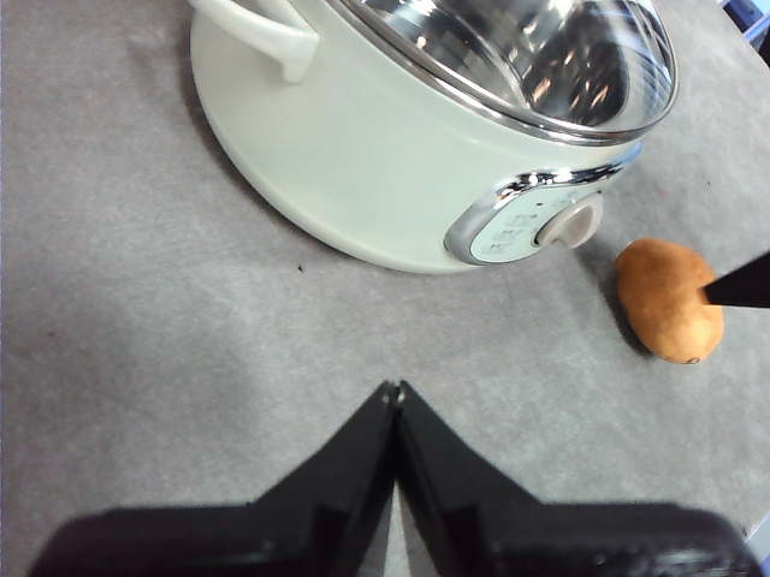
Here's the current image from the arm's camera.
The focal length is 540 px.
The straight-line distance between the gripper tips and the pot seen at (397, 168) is 13 centimetres.
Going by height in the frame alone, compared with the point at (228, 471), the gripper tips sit higher.
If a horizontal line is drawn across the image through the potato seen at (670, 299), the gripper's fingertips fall below it.
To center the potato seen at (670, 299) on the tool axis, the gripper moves 19 centimetres to the right and 7 centimetres down.
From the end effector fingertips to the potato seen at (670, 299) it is 30 centimetres.
